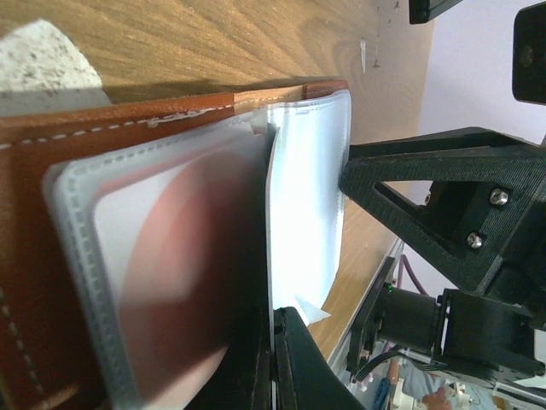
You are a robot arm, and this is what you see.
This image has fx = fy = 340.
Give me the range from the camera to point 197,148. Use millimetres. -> About 73 millimetres
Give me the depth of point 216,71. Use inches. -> About 3.2 inches
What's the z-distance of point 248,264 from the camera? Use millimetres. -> About 100 millimetres
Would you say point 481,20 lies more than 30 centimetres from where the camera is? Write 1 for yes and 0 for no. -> 1
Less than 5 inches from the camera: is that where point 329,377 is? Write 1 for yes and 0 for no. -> 1
